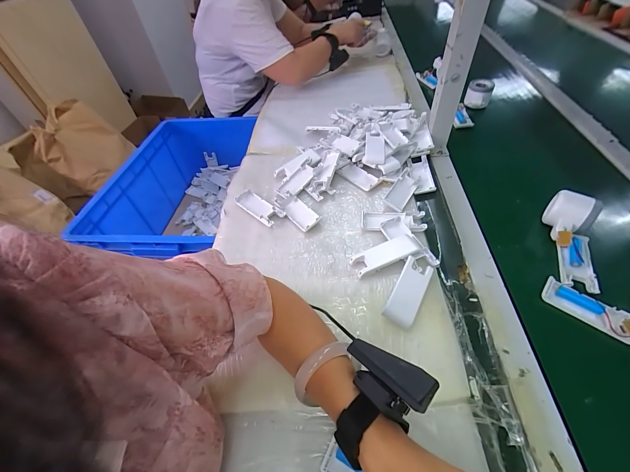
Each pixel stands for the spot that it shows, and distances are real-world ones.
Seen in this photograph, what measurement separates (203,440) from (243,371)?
107 millimetres

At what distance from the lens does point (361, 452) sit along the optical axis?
20.9cm

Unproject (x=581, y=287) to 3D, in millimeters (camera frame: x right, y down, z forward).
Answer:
(374, 72, 396)

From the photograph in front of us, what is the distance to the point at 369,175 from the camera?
0.57m

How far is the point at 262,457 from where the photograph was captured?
295 millimetres

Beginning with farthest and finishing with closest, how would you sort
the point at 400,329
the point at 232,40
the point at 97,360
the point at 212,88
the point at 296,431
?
1. the point at 212,88
2. the point at 232,40
3. the point at 400,329
4. the point at 296,431
5. the point at 97,360

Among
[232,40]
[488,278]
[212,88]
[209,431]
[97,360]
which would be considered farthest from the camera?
[212,88]

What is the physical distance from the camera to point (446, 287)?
40.8cm

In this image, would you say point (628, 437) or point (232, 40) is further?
point (232, 40)

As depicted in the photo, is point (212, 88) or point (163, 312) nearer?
point (163, 312)

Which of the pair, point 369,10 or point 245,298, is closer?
point 245,298

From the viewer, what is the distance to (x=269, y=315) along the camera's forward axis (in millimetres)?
282

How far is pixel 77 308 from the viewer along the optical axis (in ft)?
0.52

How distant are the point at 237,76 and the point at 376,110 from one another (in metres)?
0.52

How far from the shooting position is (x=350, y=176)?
1.891 ft

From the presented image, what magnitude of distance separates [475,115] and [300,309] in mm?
744

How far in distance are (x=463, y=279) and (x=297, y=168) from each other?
357mm

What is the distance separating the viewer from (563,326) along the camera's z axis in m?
0.38

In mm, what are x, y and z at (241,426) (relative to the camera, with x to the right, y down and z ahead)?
(-80, 210, 310)

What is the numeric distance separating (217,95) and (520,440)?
4.059 ft

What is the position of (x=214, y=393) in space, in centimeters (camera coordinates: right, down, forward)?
(-11.6, 18.3, 32.6)

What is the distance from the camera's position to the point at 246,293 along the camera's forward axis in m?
0.27

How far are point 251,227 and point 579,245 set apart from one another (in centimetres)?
52.2
